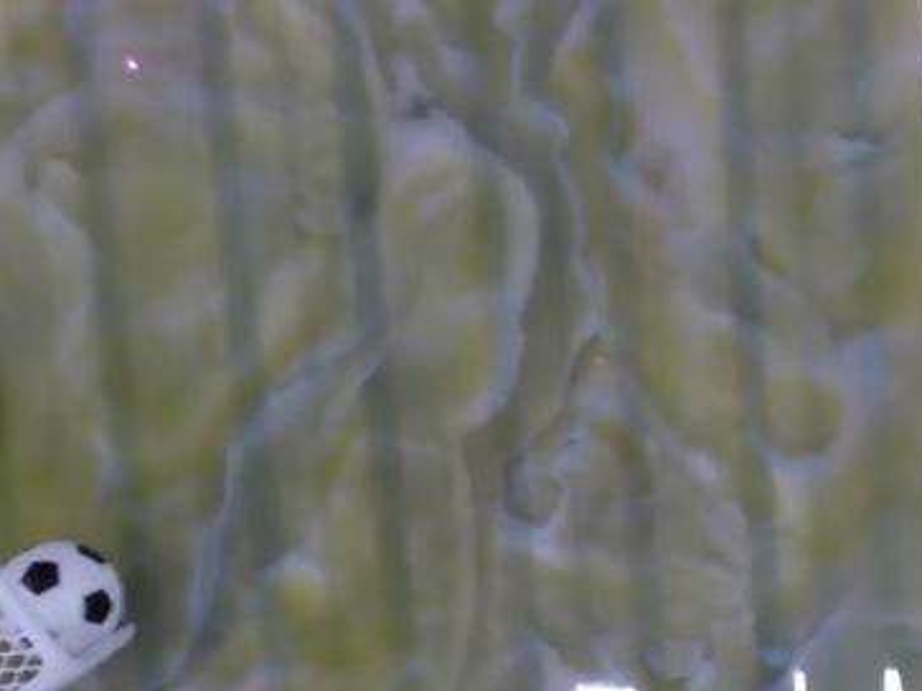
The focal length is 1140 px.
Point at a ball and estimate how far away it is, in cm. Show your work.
Pixel: (67, 583)
Edge pixels: (39, 546), (106, 636)
Size in the image = √((106 - 39)² + (636 - 546)²) = 112 px
Actual size ≈ 3.3 cm
Distance = focal length · actual size / size in the image = 1140 · 3.3 / 112 = 33.6 cm
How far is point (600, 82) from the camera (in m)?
0.35
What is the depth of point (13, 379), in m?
0.35
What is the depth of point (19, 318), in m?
0.35
